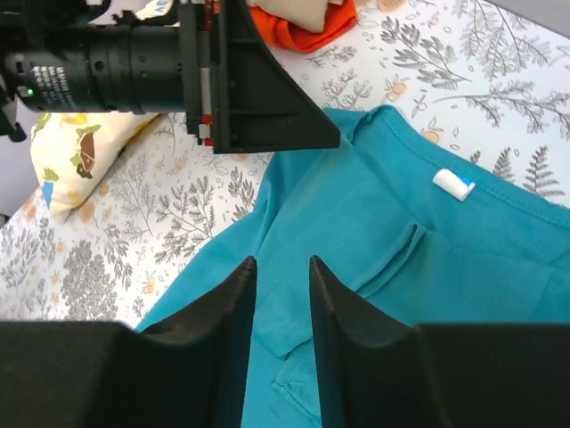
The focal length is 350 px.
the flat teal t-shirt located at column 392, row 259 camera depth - 23.3 cm
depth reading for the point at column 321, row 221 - 26.7 cm
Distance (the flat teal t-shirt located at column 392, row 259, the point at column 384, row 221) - 2.9 cm
